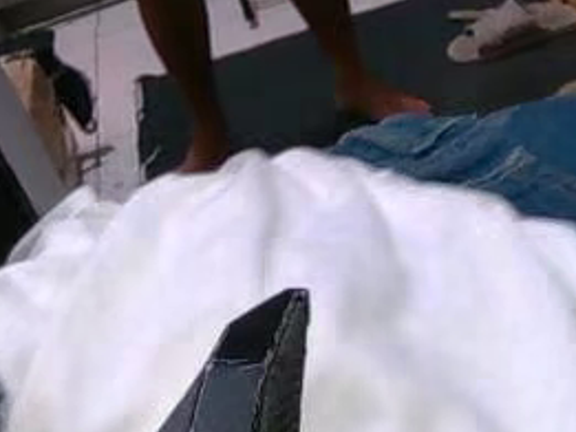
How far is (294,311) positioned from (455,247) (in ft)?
0.506

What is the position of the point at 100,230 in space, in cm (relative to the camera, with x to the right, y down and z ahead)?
(-5.9, 0.5, 29.1)

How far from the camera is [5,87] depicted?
3.895ft

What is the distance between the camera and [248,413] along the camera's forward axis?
0.276 feet

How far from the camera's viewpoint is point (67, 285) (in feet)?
0.866

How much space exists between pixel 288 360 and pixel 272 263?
0.153m

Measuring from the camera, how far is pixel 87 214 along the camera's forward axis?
0.306m

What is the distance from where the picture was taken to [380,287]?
24.0cm

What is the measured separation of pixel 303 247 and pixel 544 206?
0.097 metres

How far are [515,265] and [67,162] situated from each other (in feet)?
4.089

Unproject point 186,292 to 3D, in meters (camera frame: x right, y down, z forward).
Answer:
(-0.027, 0.021, 0.247)

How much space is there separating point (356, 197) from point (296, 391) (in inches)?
7.02

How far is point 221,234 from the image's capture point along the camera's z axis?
26.3 centimetres

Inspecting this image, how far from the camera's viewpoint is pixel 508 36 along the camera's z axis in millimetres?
1524

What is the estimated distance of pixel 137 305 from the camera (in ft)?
0.813

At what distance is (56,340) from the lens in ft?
0.796

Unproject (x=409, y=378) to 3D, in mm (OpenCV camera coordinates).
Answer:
(28, 37, 207)
